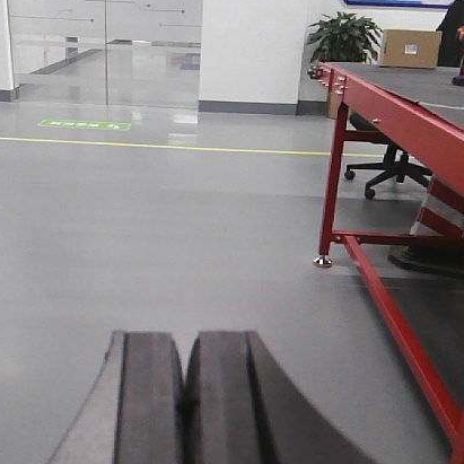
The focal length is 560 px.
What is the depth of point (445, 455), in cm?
134.0
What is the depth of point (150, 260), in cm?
227.3
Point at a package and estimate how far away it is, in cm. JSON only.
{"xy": [404, 46], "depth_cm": 230.8}
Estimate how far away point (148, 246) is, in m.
2.389
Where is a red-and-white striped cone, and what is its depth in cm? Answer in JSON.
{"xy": [441, 216], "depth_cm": 222.4}
